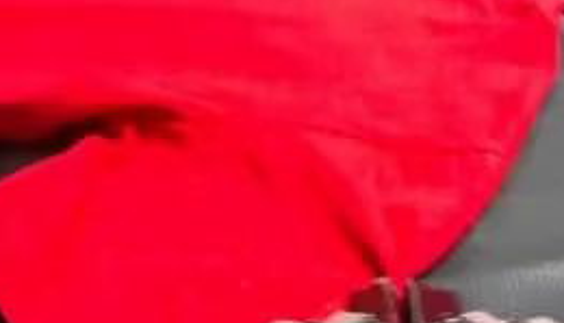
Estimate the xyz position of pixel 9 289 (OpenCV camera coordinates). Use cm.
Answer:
(-8.1, 3.8, 22.7)

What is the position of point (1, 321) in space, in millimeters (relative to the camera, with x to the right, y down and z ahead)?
(-85, 49, 233)

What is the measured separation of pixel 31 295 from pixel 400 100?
14.5 cm

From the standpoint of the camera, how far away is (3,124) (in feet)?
0.935

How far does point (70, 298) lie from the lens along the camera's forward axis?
0.225m

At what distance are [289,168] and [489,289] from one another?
0.080 m

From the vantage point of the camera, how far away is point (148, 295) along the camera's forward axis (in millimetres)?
226

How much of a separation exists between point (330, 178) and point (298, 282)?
0.037 metres

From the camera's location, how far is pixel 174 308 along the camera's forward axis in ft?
0.733

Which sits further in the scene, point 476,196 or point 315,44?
point 315,44

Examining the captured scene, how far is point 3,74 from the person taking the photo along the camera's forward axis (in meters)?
0.301

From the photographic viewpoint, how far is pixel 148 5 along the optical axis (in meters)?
0.329

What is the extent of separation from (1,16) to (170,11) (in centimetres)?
7.6

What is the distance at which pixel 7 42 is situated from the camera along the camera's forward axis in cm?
31.8

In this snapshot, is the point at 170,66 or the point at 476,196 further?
the point at 170,66

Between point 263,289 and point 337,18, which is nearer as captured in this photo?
point 263,289

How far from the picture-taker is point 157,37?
313 millimetres

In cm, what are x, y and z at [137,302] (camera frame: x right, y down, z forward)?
(-4.3, 4.3, 22.5)

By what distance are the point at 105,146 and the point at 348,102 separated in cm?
9.1

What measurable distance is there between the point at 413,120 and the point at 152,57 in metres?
0.113

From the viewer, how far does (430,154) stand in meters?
0.257
